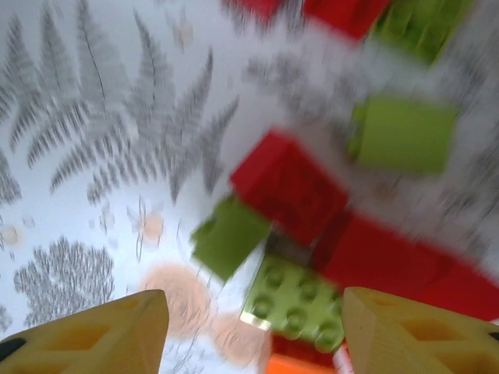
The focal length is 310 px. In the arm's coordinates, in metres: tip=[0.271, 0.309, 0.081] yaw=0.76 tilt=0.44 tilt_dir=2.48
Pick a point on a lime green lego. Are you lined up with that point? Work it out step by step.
Lime green lego: at (291, 301)
Spot straight below the gripper: (261, 264)
Offset right in the picture ≈ 0.014 m
Offset up in the picture ≈ -0.017 m
Picture right, in the arm's axes = (cos(yaw), sin(yaw)) = (cos(0.76), sin(0.76)) = (0.725, 0.689)
Picture up, in the arm's axes = (-sin(yaw), cos(yaw)) = (-0.689, 0.725)
Move = offset right · picture right + offset up · picture up = 0.014 · (0.725, 0.689) + (-0.017) · (-0.689, 0.725) = (0.022, -0.003) m
Target = tip + move = (0.271, 0.309) + (0.022, -0.003) = (0.293, 0.306) m
Length of the move = √(0.022² + (-0.003)²) = 0.022 m
Lined up (within 0.02 m)? 0.022 ≥ 0.02, so no
